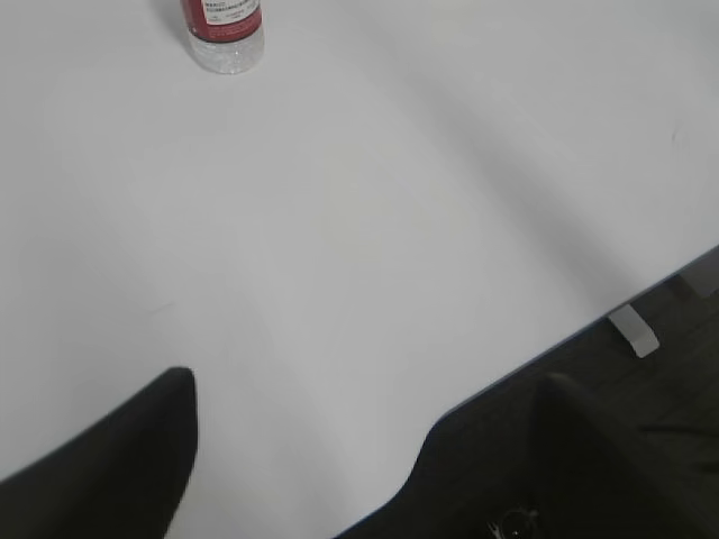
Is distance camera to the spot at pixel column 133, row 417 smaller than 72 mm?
No.

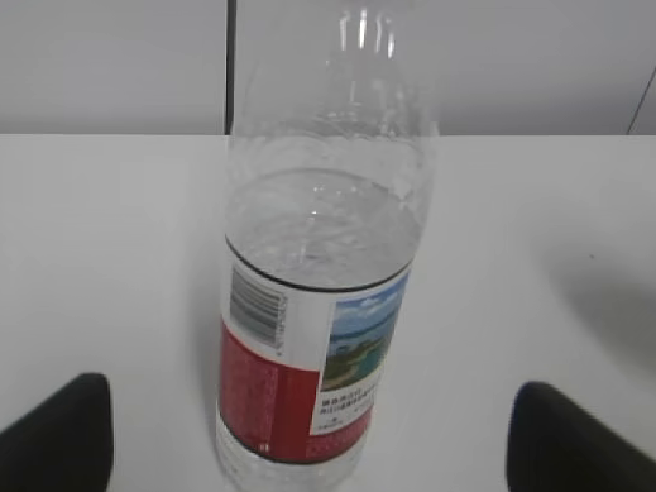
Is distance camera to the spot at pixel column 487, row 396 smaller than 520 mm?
Yes.

